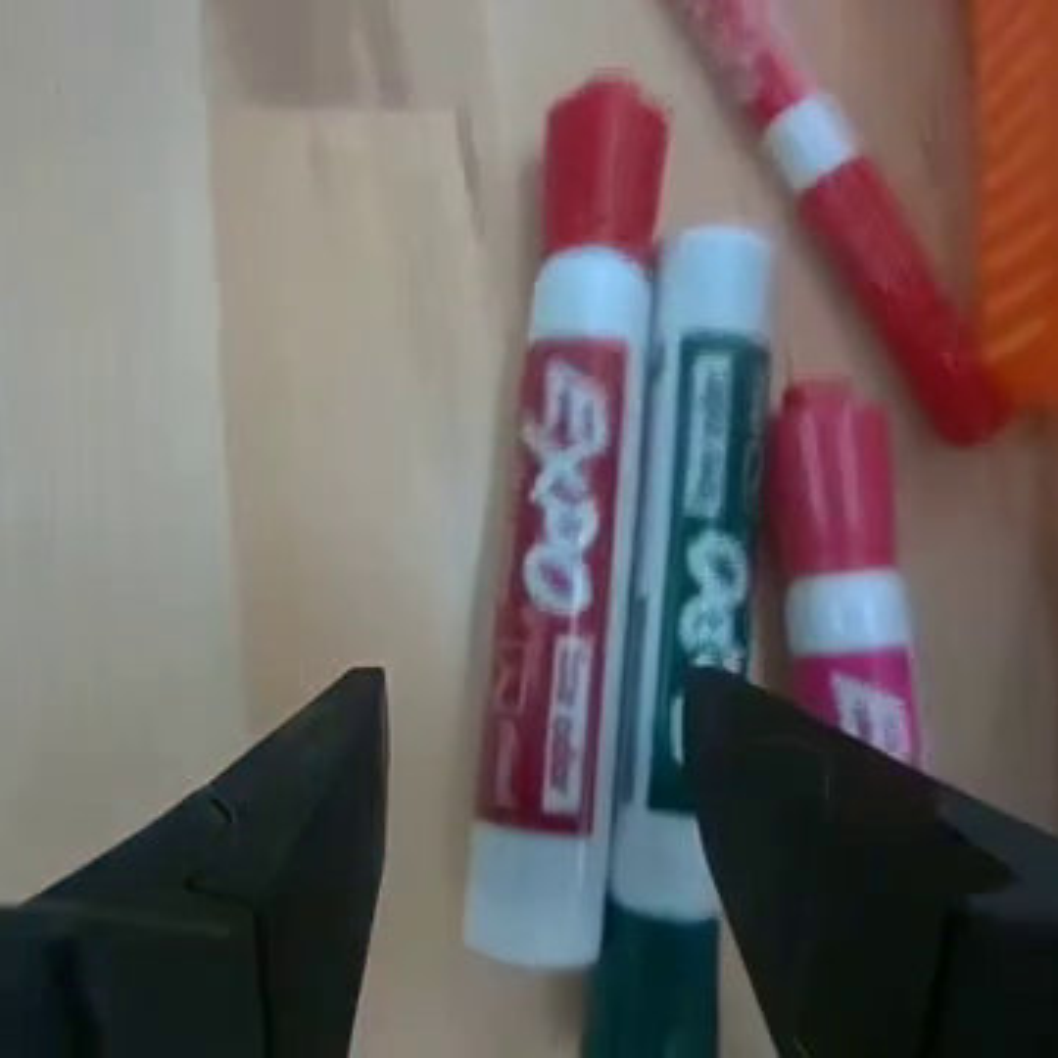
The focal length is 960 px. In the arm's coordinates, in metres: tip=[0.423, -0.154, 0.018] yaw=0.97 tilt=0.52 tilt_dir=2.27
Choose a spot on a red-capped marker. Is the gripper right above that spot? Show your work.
Red-capped marker: at (553, 695)
Going straight down, the gripper lands at: (509, 692)
Offset right in the picture ≈ 0.006 m
Offset up in the picture ≈ -0.001 m
Picture right, in the arm's axes = (cos(yaw), sin(yaw)) = (cos(0.97), sin(0.97)) = (0.565, 0.825)
Picture up, in the arm's axes = (-sin(yaw), cos(yaw)) = (-0.825, 0.565)
Move = offset right * picture right + offset up * picture up = 0.006 * (0.565, 0.825) + (-0.001) * (-0.825, 0.565) = (0.004, 0.004) m
Goal = tip + move = (0.423, -0.154) + (0.004, 0.004) = (0.427, -0.150) m
Length of the move = sqrt(0.004^2 + 0.004^2) = 0.006 m
Lined up (within 0.02 m)? 0.006 < 0.02, so yes
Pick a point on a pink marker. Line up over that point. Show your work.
Pink marker: at (847, 612)
Going straight down, the gripper lands at: (509, 692)
Offset right in the picture ≈ 0.046 m
Offset up in the picture ≈ 0.010 m
Picture right, in the arm's axes = (cos(yaw), sin(yaw)) = (cos(0.97), sin(0.97)) = (0.565, 0.825)
Picture up, in the arm's axes = (-sin(yaw), cos(yaw)) = (-0.825, 0.565)
Move = offset right * picture right + offset up * picture up = 0.046 * (0.565, 0.825) + 0.010 * (-0.825, 0.565) = (0.018, 0.044) m
Goal = tip + move = (0.423, -0.154) + (0.018, 0.044) = (0.441, -0.110) m
Length of the move = sqrt(0.018^2 + 0.044^2) = 0.048 m
Lined up before the move (within 0.02 m)? 0.048 >= 0.02, so no
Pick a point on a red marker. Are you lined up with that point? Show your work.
Red marker: at (847, 207)
Going straight down, the gripper lands at: (509, 692)
Offset right in the picture ≈ 0.054 m
Offset up in the picture ≈ 0.072 m
Picture right, in the arm's axes = (cos(yaw), sin(yaw)) = (cos(0.97), sin(0.97)) = (0.565, 0.825)
Picture up, in the arm's axes = (-sin(yaw), cos(yaw)) = (-0.825, 0.565)
Move = offset right * picture right + offset up * picture up = 0.054 * (0.565, 0.825) + 0.072 * (-0.825, 0.565) = (-0.029, 0.085) m
Goal = tip + move = (0.423, -0.154) + (-0.029, 0.085) = (0.394, -0.069) m
Length of the move = sqrt((-0.029)^2 + 0.085^2) = 0.090 m
Lined up (within 0.02 m)? 0.090 >= 0.02, so no
